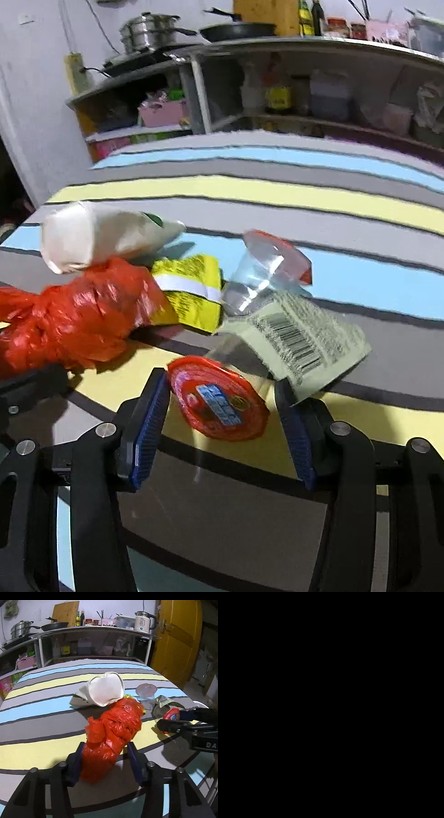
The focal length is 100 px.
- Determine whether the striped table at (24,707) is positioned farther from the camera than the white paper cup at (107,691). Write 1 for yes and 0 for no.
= 1
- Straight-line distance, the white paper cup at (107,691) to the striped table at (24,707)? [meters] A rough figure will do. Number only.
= 0.19
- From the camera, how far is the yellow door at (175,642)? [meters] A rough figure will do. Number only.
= 0.85
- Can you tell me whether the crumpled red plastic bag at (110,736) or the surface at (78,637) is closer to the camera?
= crumpled red plastic bag at (110,736)
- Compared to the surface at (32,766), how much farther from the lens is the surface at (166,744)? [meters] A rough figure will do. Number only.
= 0.05
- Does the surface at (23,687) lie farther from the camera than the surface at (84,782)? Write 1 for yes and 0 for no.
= 1
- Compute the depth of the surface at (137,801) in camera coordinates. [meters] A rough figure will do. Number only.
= 0.08
